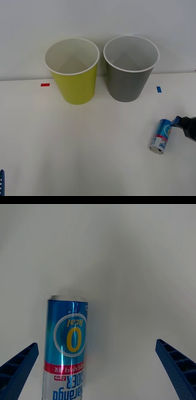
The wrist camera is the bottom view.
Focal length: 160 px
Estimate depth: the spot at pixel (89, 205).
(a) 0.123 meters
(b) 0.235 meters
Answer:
b
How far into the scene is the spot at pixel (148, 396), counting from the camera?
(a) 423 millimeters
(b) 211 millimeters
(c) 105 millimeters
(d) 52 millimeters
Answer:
b
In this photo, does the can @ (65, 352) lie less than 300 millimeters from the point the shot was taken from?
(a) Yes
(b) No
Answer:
a
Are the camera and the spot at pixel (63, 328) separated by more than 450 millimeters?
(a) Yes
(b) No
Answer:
b
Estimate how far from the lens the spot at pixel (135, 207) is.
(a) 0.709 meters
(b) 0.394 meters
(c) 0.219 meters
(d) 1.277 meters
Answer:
c
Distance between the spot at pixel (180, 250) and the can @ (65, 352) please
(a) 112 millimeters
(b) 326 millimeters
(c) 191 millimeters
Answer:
c
